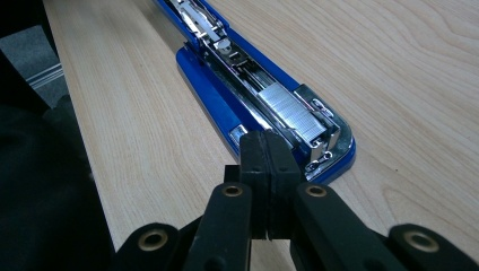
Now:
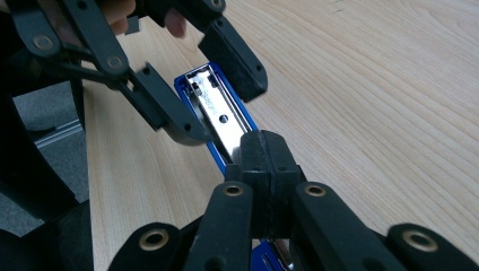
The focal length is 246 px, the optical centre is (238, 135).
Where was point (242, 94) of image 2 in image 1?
moved
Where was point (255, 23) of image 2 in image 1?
out of view
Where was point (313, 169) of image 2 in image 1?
[231, 9]
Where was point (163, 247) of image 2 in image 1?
on the gripper
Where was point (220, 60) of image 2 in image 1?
moved
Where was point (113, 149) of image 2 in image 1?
[73, 18]
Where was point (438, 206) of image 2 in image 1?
[315, 17]
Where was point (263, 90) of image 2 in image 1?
moved
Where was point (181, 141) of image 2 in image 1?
moved
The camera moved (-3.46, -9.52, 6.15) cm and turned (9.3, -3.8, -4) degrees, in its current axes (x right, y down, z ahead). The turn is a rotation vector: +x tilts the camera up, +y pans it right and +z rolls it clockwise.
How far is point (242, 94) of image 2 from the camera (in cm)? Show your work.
Same point in image 1: it moved, so can't triangulate
Depth ≈ 12.1 cm
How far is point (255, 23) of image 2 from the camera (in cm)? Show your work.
Same point in image 1: out of view, so can't triangulate
Depth ≈ 29.5 cm
